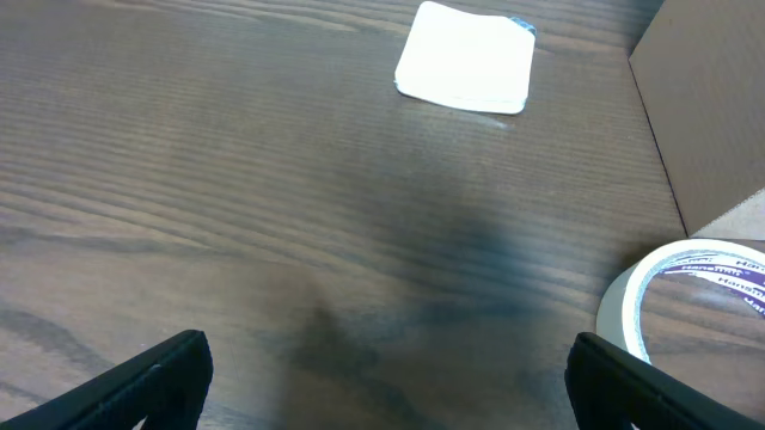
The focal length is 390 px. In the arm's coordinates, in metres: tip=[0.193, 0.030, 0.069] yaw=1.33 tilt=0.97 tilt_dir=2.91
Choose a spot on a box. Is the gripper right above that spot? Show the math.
Box: pixel (697, 60)
Going straight down, the gripper lands at: (385, 388)
Gap right in the image: about 0.157 m
Gap up in the image: about 0.147 m
Image right, in the arm's axes = (cos(yaw), sin(yaw)) = (cos(1.33), sin(1.33)) = (0.238, 0.971)
Image up, in the arm's axes = (-sin(yaw), cos(yaw)) = (-0.971, 0.238)
Move = gap right * image right + gap up * image up = 0.157 * (0.238, 0.971) + 0.147 * (-0.971, 0.238) = (-0.105, 0.187) m
Target = tip + move = (0.193, 0.030) + (-0.105, 0.187) = (0.088, 0.217) m
Distance to move = sqrt((-0.105)^2 + 0.187^2) = 0.214 m
Lined up (within 0.02 m)? 0.214 >= 0.02, so no
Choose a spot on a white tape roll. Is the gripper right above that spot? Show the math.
White tape roll: pixel (715, 260)
Going straight down, the gripper lands at: (385, 388)
Gap right in the image: about 0.146 m
Gap up in the image: about 0.050 m
Image right, in the arm's axes = (cos(yaw), sin(yaw)) = (cos(1.33), sin(1.33)) = (0.238, 0.971)
Image up, in the arm's axes = (-sin(yaw), cos(yaw)) = (-0.971, 0.238)
Move = gap right * image right + gap up * image up = 0.146 * (0.238, 0.971) + 0.050 * (-0.971, 0.238) = (-0.014, 0.154) m
Target = tip + move = (0.193, 0.030) + (-0.014, 0.154) = (0.179, 0.184) m
Distance to move = sqrt((-0.014)^2 + 0.154^2) = 0.155 m
Lined up (within 0.02 m)? 0.155 >= 0.02, so no
